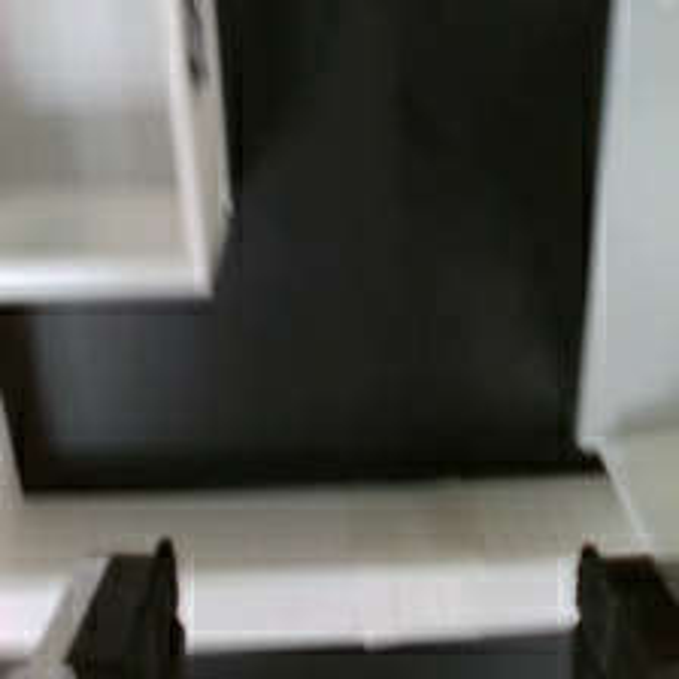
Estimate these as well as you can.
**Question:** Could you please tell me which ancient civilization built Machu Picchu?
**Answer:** The Inca civilization.

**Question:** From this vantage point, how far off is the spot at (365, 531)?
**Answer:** 0.206m

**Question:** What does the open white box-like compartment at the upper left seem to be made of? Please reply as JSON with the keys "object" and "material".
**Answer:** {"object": "open white box-like compartment", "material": "possibly painted wood or plastic"}

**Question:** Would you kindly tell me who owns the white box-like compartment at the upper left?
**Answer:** Sorry, the photo can't show that.

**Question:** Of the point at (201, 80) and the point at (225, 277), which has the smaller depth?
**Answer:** the point at (201, 80)

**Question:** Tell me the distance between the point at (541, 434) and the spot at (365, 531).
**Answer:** 0.085m

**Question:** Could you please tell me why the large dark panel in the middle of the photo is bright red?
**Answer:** The large panel in the middle is actually black or very dark, not bright red.

